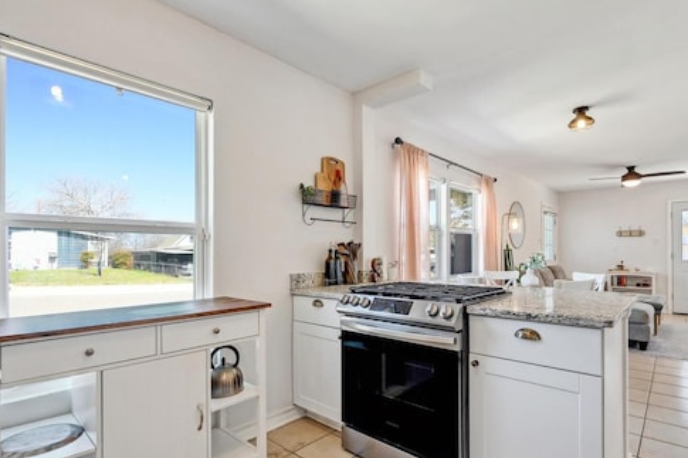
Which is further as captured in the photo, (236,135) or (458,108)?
(458,108)

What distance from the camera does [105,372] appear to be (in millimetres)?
1514

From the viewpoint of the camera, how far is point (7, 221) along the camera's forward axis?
1.75 meters

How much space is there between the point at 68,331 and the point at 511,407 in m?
1.78

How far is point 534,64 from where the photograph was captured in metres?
2.64

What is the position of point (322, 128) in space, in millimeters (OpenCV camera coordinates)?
(-149, -764, 3007)

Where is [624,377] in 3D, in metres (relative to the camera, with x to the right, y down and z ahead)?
(1.41, 0.75, 1.77)

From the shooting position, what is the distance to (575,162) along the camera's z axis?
5314mm

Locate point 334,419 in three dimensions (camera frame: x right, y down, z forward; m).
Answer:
(-0.06, 1.22, 2.37)

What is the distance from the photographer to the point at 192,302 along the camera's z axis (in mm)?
2106

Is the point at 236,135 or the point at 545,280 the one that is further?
the point at 545,280

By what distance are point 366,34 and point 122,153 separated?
1.54m

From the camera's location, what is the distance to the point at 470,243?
492cm

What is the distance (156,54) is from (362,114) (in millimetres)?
1512

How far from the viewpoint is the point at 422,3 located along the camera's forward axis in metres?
2.08

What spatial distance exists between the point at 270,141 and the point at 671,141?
457 cm

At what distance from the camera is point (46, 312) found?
5.99 feet

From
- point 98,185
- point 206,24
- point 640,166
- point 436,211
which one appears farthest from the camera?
point 640,166

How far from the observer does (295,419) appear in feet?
8.64

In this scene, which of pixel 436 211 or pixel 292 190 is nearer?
pixel 292 190

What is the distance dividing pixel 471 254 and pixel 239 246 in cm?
341

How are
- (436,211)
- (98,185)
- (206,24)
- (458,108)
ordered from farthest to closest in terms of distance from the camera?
(436,211) > (458,108) > (206,24) > (98,185)

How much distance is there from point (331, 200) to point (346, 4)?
4.12ft
